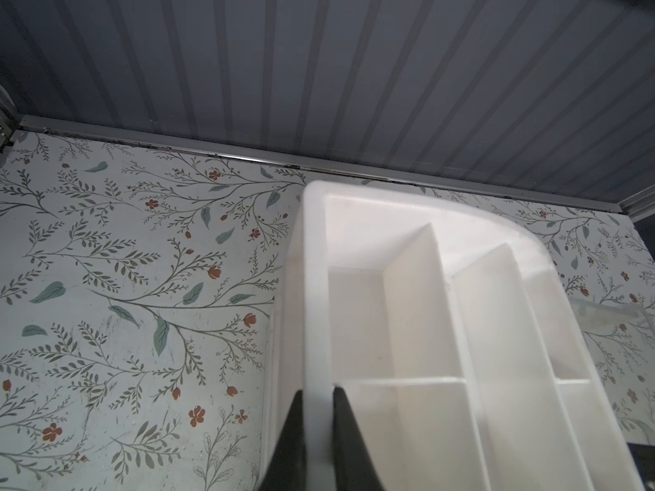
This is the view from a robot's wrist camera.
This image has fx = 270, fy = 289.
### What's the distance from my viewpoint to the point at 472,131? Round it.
Maybe 46cm.

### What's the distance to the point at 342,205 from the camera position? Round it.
I'd estimate 14cm.

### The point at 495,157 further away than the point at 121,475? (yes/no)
Yes

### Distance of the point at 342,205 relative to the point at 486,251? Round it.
I get 11cm.

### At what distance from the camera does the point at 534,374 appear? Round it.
Maybe 16cm.

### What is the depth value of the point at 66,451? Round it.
Roughly 25cm from the viewpoint.

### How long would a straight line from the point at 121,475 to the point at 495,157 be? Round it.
Around 66cm.

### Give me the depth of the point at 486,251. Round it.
About 18cm.

